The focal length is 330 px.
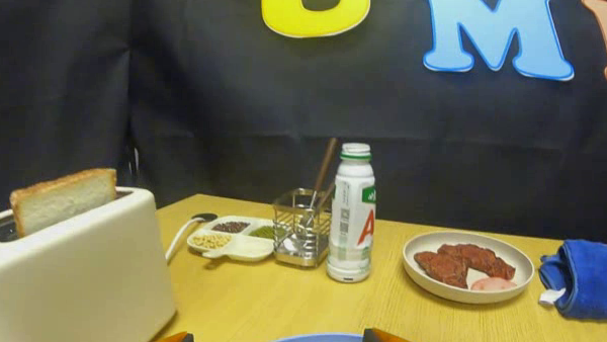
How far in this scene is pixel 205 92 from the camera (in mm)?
814

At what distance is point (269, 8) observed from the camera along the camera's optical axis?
2.436 ft

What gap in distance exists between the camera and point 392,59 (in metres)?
0.664

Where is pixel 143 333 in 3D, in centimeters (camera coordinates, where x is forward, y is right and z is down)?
(25.9, -16.0, 18.5)

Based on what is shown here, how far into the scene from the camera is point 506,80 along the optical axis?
1.877ft

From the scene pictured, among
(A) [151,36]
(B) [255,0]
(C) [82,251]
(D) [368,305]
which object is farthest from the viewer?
(A) [151,36]

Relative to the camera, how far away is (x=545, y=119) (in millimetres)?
547

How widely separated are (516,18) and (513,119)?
279 mm

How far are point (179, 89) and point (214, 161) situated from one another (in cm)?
25.7

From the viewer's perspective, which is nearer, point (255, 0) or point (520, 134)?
point (520, 134)

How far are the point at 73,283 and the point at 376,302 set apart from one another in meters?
0.337

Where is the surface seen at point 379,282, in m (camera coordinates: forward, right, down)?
(0.413, 0.107, 0.172)

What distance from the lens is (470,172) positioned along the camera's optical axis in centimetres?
63.2

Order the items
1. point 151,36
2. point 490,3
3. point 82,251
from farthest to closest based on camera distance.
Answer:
point 151,36 → point 490,3 → point 82,251

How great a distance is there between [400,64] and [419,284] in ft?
1.704

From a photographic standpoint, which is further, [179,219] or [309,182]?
[309,182]

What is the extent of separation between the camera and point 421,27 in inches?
24.76

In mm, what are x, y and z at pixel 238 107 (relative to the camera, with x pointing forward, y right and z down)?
(793, -160, -184)

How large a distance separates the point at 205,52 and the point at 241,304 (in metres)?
0.724

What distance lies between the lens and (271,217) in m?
0.680

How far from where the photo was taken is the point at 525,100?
0.561 meters

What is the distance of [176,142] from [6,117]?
0.501 metres

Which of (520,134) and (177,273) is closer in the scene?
(177,273)
